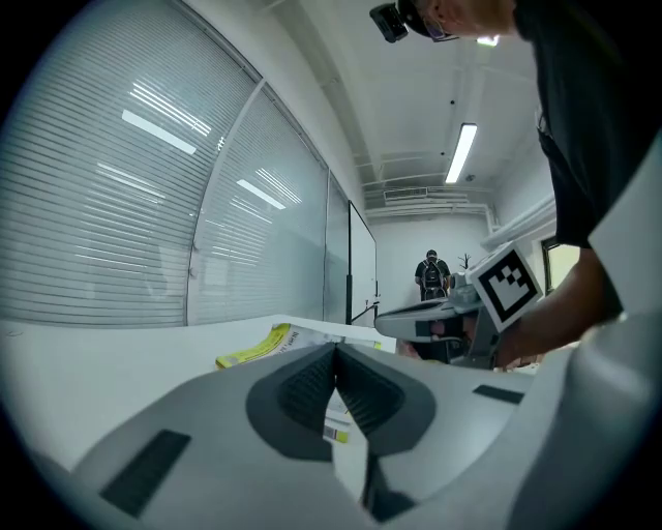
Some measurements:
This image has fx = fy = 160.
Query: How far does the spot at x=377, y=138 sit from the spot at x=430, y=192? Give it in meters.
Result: 1.625 m.
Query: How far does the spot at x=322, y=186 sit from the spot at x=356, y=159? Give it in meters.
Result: 1.827 m.
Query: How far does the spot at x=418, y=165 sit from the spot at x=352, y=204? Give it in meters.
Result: 2.484 m.
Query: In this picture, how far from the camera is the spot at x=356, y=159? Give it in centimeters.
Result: 265.2 cm.
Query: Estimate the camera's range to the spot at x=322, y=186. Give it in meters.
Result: 1.454 m.
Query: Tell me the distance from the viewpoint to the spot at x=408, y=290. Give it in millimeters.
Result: 3142 mm.
